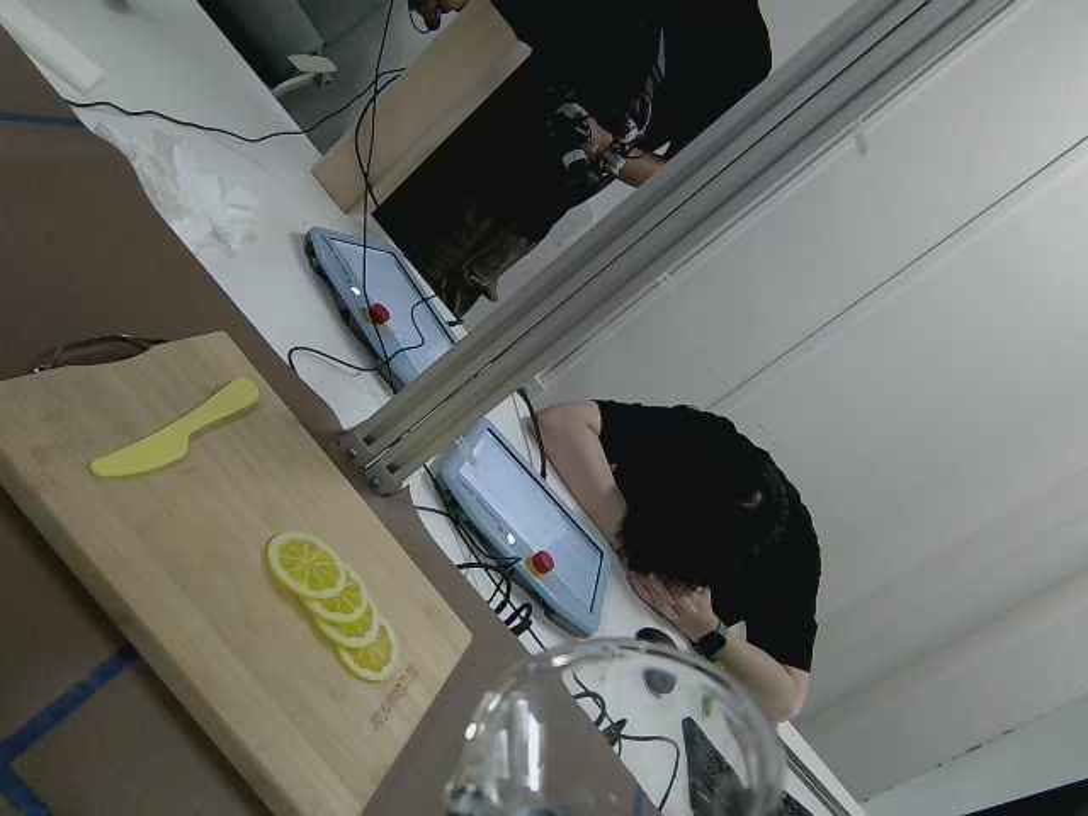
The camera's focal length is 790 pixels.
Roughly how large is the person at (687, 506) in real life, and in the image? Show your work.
Physical span: about 59.4 cm
Edges: (602, 399), (811, 661)
Apparent span = sqrt((811 - 602)^2 + (661 - 399)^2) = 335 px
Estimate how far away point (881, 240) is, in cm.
233.0
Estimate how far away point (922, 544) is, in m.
2.56
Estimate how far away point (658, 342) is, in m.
2.57
